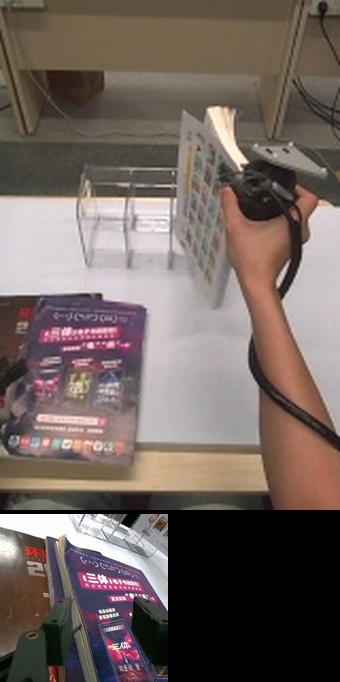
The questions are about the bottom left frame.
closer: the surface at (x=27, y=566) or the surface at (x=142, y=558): The surface at (x=27, y=566)
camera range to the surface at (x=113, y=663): 0.12 m
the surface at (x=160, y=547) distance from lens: 0.38 m
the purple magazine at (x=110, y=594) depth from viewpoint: 0.19 m
